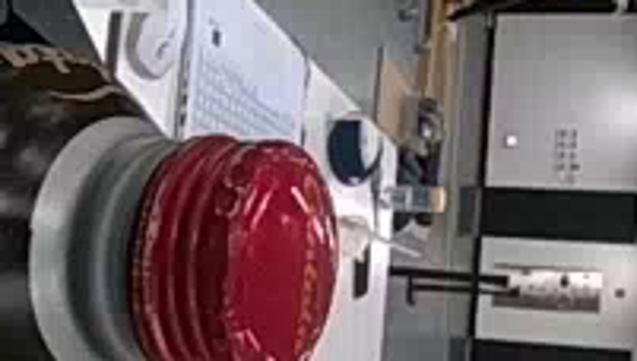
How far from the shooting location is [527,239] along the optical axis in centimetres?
860.5

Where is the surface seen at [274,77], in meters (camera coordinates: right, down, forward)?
(-0.062, -0.151, 1.058)

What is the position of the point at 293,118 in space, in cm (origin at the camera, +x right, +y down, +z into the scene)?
(-3.7, -9.8, 113.5)

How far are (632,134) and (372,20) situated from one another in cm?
554.9

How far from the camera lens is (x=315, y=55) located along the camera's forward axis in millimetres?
3413

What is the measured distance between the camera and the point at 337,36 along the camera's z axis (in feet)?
12.127

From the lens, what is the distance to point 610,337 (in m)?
8.140

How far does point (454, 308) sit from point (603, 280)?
1.934 m

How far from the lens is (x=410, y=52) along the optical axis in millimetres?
5208

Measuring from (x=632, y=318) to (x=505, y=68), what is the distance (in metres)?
3.617

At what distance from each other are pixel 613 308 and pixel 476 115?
3.044 m

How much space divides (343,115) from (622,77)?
8167 mm

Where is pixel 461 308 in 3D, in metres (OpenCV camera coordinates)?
(1.844, 1.659, 8.650)

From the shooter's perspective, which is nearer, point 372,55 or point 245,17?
point 245,17

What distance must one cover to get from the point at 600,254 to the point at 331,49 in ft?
20.056

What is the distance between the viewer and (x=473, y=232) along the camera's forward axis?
876.8 cm

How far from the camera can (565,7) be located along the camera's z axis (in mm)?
8748

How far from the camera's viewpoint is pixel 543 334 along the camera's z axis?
328.73 inches

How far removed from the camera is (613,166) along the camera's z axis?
842.8cm
